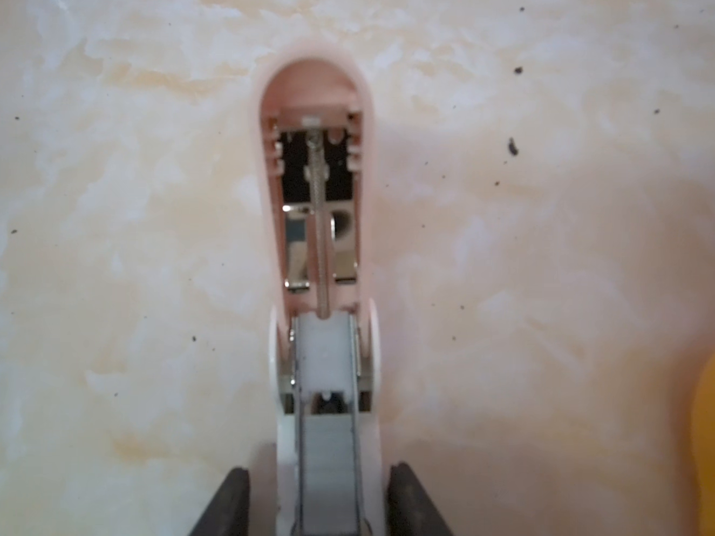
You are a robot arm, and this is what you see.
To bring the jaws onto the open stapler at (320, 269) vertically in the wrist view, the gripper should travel 52 millimeters up.
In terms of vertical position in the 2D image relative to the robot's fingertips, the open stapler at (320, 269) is further up.
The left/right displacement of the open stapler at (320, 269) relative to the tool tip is 2 millimeters right.
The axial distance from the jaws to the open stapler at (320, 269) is 13 millimeters.
